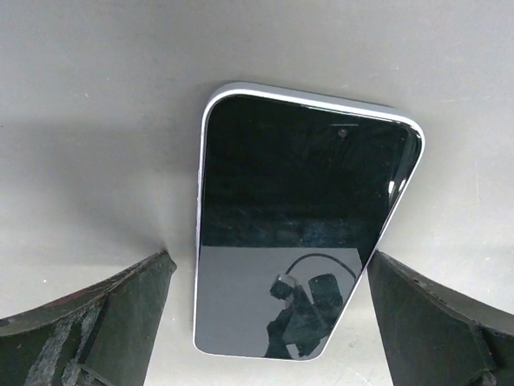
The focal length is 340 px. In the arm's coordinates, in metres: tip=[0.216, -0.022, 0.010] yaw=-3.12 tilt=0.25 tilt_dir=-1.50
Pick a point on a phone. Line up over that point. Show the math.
Phone: at (306, 173)
Where the gripper would land: (269, 257)
Error right in the image ≈ 0.013 m
Error up in the image ≈ 0.046 m
Image right, in the arm's axes = (cos(yaw), sin(yaw)) = (cos(-3.12), sin(-3.12)) = (-1.000, -0.022)
Image up, in the arm's axes = (-sin(yaw), cos(yaw)) = (0.022, -1.000)
Move = error right * image right + error up * image up = 0.013 * (-1.000, -0.022) + 0.046 * (0.022, -1.000) = (-0.012, -0.046) m
New position = tip + move = (0.216, -0.022) + (-0.012, -0.046) = (0.204, -0.068) m
Distance to move = sqrt((-0.012)^2 + (-0.046)^2) = 0.048 m
Lined up before moving (within 0.02 m)? 0.048 >= 0.02, so no
